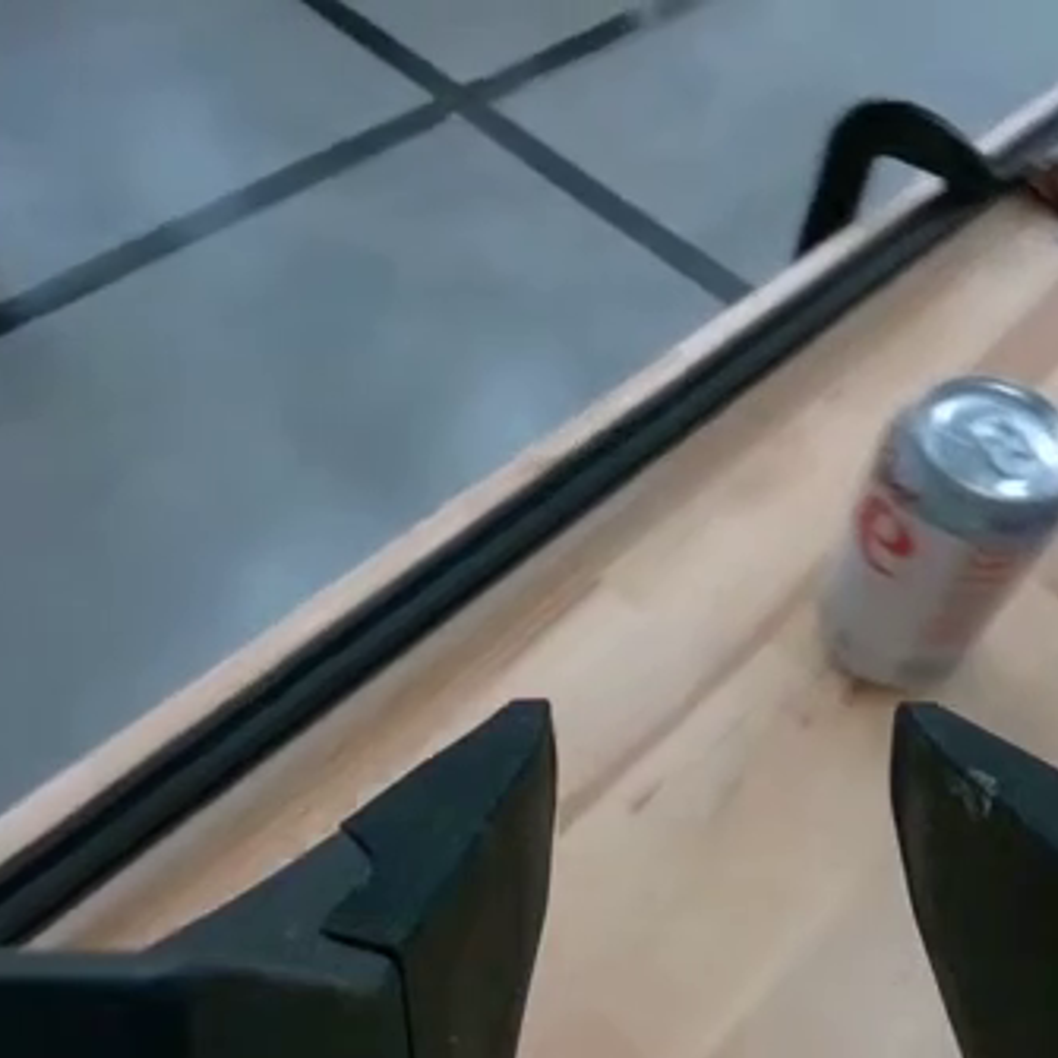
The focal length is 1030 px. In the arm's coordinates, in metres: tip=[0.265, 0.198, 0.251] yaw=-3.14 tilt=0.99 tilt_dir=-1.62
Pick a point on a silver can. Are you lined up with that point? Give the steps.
Silver can: pixel (952, 529)
Going straight down, the gripper lands: below the picture
Gap right in the picture ≈ 0.100 m
Gap up in the picture ≈ 0.159 m
Picture right, in the arm's axes = (cos(yaw), sin(yaw)) = (cos(-3.14), sin(-3.14)) = (-1.000, -0.002)
Picture up, in the arm's axes = (-sin(yaw), cos(yaw)) = (0.002, -1.000)
Move = gap right * picture right + gap up * picture up = 0.100 * (-1.000, -0.002) + 0.159 * (0.002, -1.000) = (-0.100, -0.159) m
New position = tip + move = (0.265, 0.198) + (-0.100, -0.159) = (0.165, 0.039) m
Length of the move = sqrt((-0.100)^2 + (-0.159)^2) = 0.188 m
Lined up (within 0.02 m)? 0.188 >= 0.02, so no
